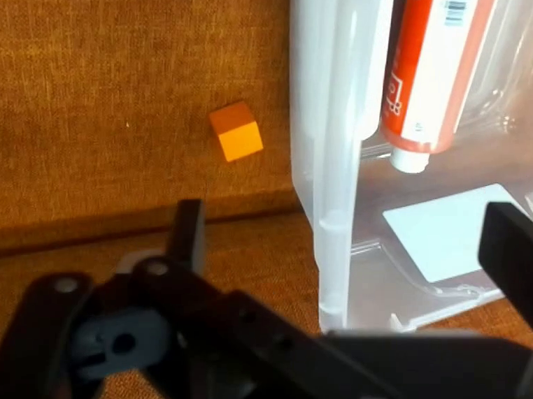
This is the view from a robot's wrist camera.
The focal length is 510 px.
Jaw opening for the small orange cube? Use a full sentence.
The real-world width of the small orange cube is close to 2.8 cm.
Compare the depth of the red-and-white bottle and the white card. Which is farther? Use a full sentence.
Of the red-and-white bottle and the white card, the one with the larger depth is the white card.
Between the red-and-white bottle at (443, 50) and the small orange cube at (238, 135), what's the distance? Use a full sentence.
In the real scene, the red-and-white bottle and the small orange cube are separated by 13.8 cm, point to point.
